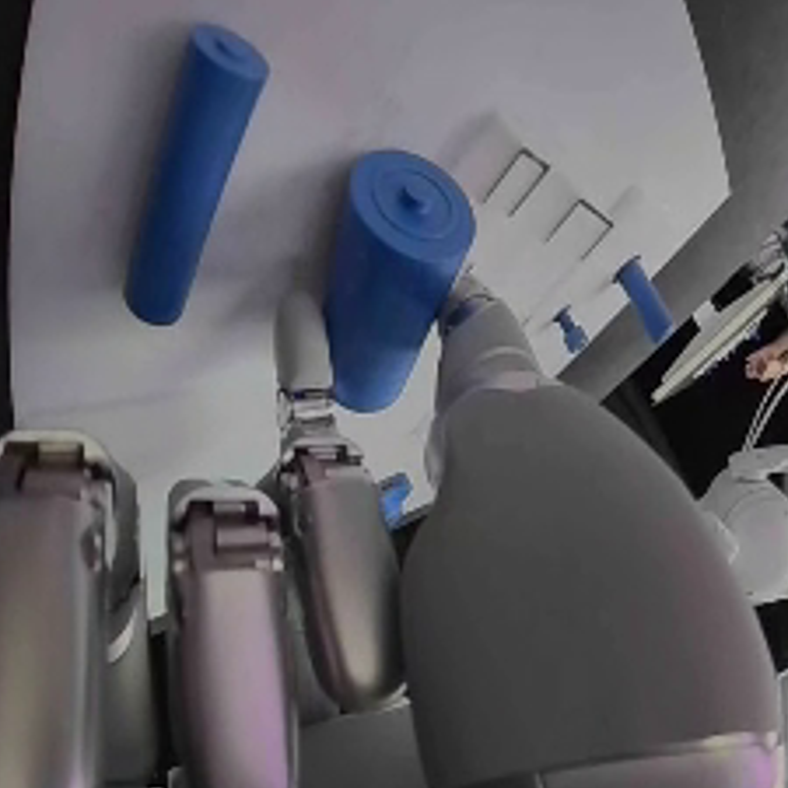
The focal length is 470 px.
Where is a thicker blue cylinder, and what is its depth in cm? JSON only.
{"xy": [218, 82], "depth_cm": 6.2}
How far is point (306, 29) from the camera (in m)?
0.075
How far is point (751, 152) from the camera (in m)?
0.251
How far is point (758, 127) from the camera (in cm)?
22.4
